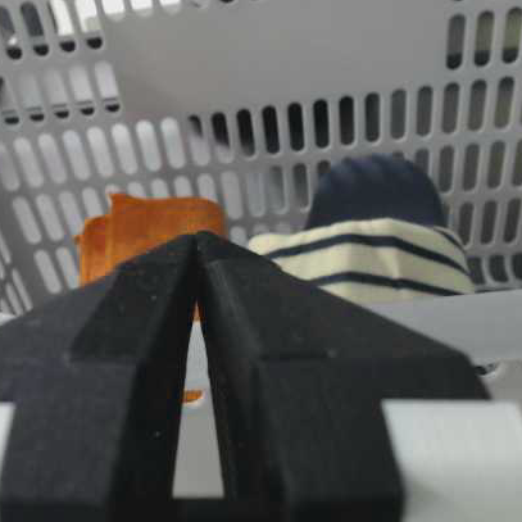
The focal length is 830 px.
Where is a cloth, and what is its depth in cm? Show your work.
Pixel: (380, 185)
Endpoints: (316, 192), (436, 189)
Span in the image = √((436 − 316)² + (192 − 189)²) = 120 px
Actual span ≈ 5.9 cm
Distance = focal length × actual span ÷ span in the image = 830 × 5.9 ÷ 120 = 40.8 cm
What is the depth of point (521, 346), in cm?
19.3
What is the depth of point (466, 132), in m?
0.435
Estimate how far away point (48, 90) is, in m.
0.430
